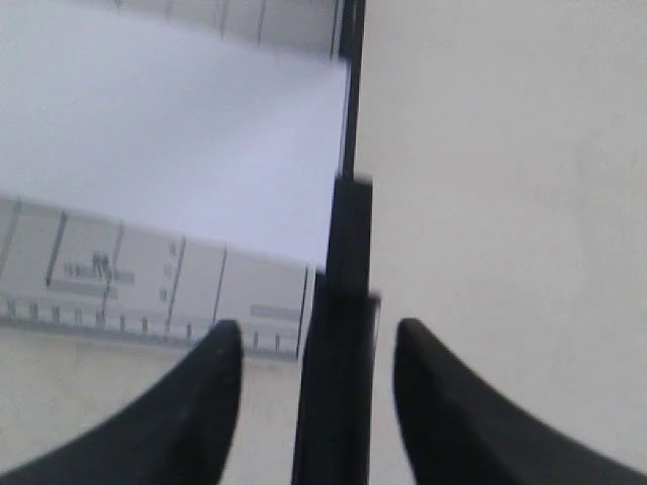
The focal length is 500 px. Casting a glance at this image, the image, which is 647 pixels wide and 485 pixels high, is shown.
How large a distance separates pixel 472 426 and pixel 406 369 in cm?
3.3

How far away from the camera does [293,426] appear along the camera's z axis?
248 mm

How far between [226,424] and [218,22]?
0.216 m

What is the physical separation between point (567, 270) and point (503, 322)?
0.150ft

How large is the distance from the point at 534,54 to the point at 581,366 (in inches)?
7.00

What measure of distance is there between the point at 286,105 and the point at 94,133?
9.4 centimetres

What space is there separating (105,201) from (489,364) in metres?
0.206

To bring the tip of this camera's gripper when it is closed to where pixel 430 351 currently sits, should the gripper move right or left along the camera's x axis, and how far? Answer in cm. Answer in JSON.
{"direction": "right", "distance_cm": 2.2}

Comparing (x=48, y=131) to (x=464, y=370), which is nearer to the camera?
(x=464, y=370)

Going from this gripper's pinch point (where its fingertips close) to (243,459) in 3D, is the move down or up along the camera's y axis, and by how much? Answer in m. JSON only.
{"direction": "down", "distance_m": 0.083}

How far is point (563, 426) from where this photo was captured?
249mm

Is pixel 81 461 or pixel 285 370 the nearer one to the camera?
pixel 81 461

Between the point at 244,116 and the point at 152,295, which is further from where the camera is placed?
the point at 244,116

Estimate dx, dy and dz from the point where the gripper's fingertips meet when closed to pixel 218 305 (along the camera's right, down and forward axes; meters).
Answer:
(-0.046, 0.006, 0.105)

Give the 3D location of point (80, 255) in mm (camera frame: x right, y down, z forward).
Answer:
(-110, 15, 230)

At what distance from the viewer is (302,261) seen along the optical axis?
231 mm

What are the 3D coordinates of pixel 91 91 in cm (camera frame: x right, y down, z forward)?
(-11.4, -6.4, 24.9)

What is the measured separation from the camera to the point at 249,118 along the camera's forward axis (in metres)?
0.247

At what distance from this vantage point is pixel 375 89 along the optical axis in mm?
292

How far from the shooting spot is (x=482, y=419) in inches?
2.98

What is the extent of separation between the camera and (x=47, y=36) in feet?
0.835

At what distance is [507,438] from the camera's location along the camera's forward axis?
0.070 metres

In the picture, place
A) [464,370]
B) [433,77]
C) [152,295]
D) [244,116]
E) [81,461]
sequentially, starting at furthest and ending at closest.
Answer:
[433,77] > [244,116] > [152,295] > [464,370] > [81,461]

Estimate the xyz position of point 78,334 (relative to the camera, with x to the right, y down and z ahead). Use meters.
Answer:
(-0.125, 0.058, 0.258)

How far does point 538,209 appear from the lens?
0.906 feet

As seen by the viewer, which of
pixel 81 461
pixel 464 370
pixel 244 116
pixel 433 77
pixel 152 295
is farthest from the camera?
pixel 433 77

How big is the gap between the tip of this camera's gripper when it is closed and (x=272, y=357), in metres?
0.143
